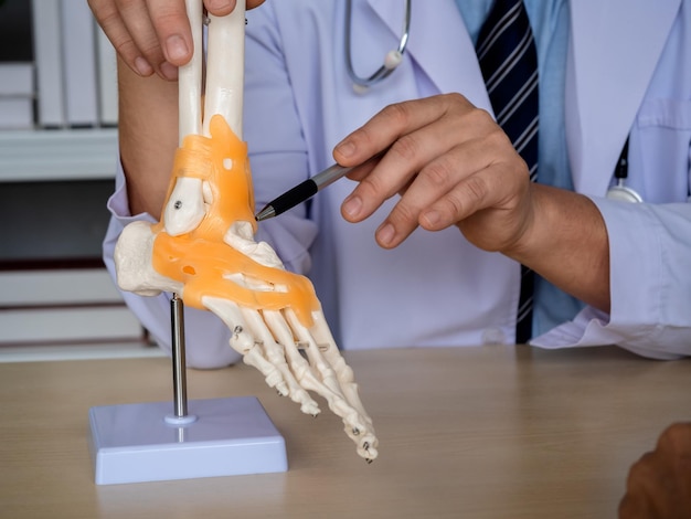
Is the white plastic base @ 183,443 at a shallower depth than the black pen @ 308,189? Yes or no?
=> yes
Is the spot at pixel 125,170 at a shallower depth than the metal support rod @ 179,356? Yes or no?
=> no
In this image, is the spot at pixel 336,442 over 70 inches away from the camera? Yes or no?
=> no
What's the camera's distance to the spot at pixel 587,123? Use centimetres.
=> 127.0
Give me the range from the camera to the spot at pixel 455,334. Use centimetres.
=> 127.8
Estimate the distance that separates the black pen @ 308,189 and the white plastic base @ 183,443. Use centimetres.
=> 21.5
